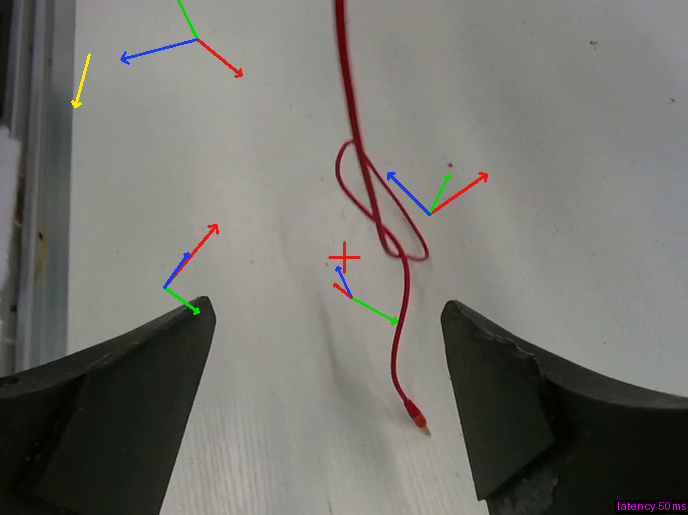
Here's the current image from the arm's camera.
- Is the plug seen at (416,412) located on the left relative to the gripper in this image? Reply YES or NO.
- NO
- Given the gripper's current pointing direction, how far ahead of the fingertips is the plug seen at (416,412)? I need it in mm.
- 15 millimetres
